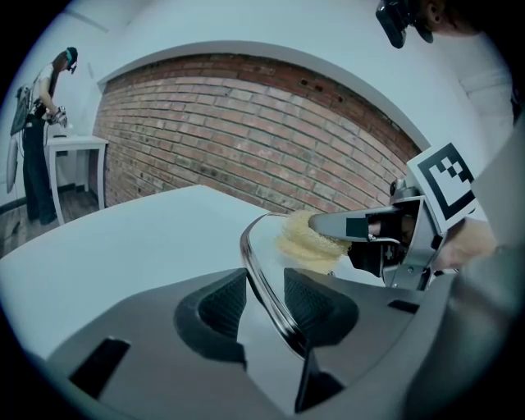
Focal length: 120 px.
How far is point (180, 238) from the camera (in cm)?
18.0
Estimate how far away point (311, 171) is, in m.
0.54
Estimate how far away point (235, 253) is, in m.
0.20
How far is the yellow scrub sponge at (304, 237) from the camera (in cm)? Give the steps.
Real size ≈ 9.4 cm
Edges: (285, 221), (335, 263)
Size in the image = √((335 - 285)² + (263 - 221)²) = 65 px
Depth = focal length × real size / size in the image = 120 × 9.4 / 65 = 17.4 cm
